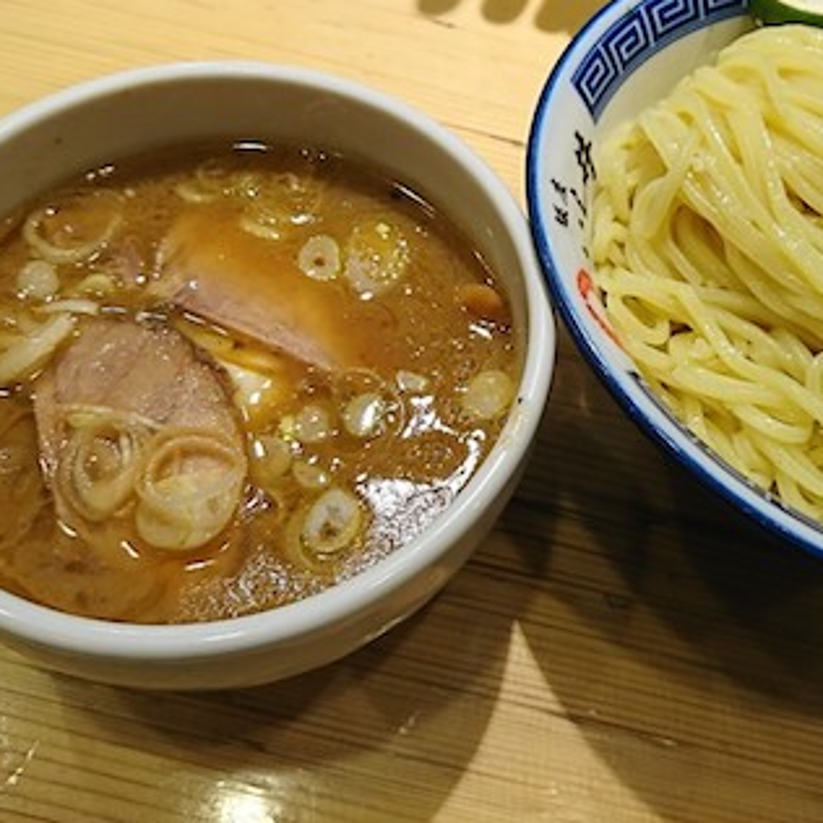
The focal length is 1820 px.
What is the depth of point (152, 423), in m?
0.413
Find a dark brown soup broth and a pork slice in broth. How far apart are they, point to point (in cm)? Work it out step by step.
Dark brown soup broth: at (209, 384), depth ≈ 42.2 cm
Pork slice in broth: at (139, 436), depth ≈ 41.1 cm
Offset in the image plane ≈ 1.8 cm
Depth offset = 42.2 - 41.1 = 1.1 cm
Total distance = √(offset in the image plane² + depth offset²) = √(1.8² + 1.1²) = 2.1 cm
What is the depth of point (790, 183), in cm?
47.7
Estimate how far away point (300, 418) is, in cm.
42.1
